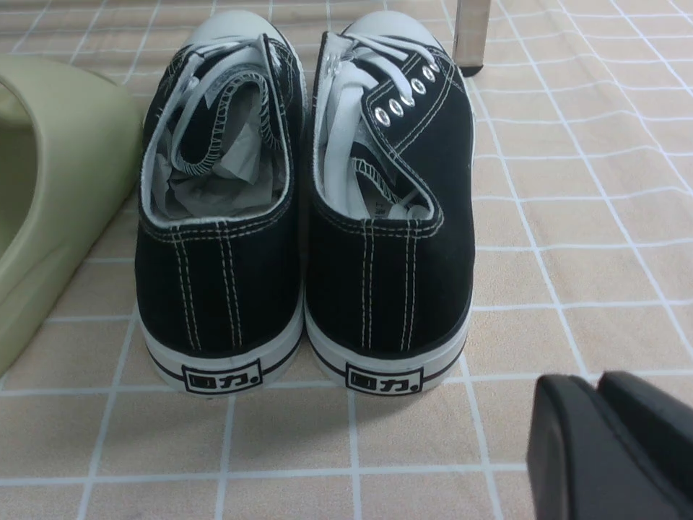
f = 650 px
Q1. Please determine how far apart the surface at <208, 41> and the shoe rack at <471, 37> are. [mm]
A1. 257 mm

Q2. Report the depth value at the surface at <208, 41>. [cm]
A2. 27.9 cm

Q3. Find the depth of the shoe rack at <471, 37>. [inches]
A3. 18.8 in

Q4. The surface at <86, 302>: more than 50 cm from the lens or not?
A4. no

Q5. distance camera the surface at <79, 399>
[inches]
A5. 10.6 in

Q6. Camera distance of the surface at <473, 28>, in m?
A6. 0.474 m

